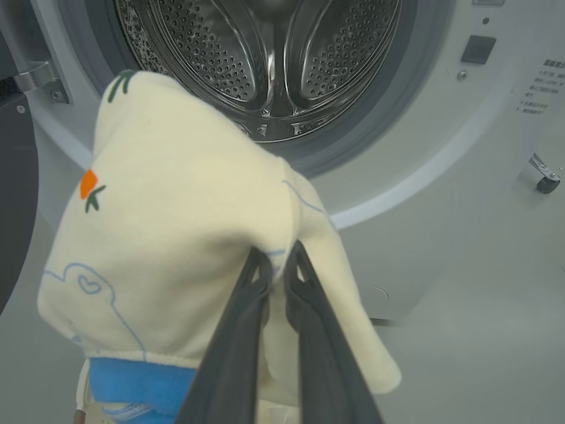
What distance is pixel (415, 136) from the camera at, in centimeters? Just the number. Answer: 30.5
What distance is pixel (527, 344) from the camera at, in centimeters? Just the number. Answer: 55.7
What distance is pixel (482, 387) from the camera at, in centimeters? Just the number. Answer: 49.7
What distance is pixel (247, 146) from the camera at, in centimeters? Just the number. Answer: 10.2
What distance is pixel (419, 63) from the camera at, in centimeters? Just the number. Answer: 25.4
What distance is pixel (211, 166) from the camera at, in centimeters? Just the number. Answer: 9.2
